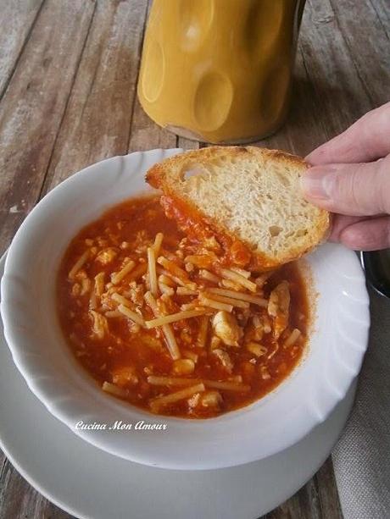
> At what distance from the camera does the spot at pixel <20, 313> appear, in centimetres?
about 34.1 cm
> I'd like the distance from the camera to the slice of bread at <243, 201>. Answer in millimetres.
about 386 mm
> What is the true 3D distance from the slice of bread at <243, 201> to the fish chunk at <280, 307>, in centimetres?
about 5.5 cm
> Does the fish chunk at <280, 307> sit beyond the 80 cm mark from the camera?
no
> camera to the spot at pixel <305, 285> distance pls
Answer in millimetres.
about 384 mm
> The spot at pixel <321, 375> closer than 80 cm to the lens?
yes
